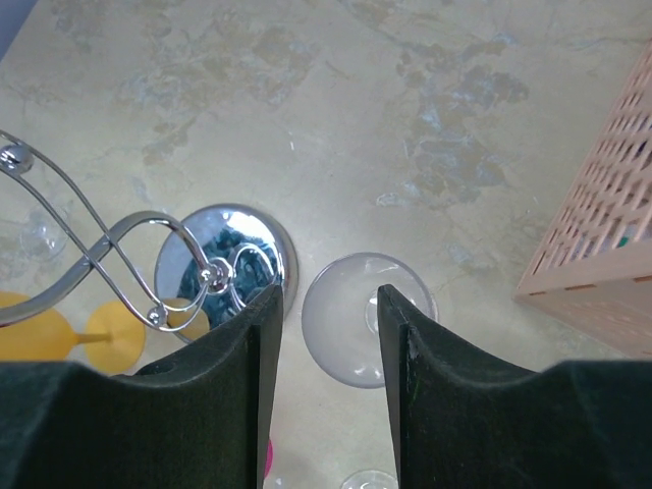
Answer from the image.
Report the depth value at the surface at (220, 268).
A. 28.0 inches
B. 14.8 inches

B. 14.8 inches

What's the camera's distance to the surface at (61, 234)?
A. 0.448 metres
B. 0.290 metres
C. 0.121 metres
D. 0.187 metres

A. 0.448 metres

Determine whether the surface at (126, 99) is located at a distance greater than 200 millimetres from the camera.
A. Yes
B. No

A. Yes

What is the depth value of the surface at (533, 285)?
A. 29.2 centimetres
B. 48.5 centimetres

A. 29.2 centimetres

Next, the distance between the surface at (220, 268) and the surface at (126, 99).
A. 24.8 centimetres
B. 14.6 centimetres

A. 24.8 centimetres

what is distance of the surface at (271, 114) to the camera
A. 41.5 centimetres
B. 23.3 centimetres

A. 41.5 centimetres

